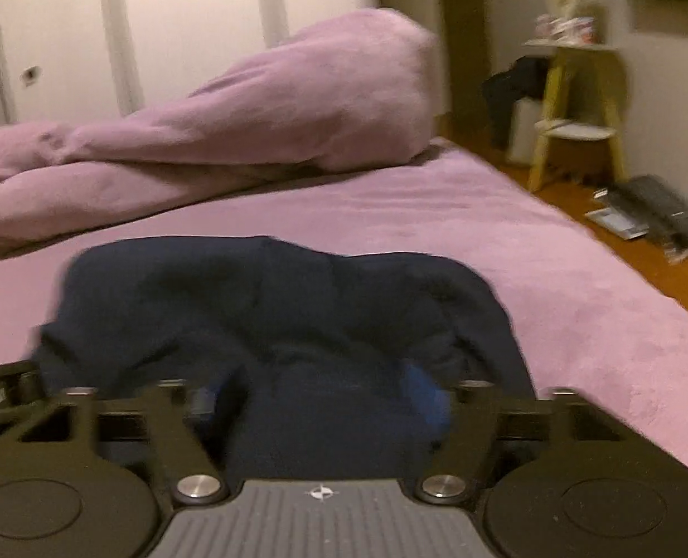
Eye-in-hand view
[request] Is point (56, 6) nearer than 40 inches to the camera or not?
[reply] No.
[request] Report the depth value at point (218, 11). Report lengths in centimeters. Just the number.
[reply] 163.5
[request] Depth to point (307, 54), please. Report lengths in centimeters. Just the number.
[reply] 53.0
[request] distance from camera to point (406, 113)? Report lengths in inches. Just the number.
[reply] 21.4
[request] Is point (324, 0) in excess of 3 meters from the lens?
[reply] No.
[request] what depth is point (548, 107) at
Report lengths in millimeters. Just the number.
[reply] 1565
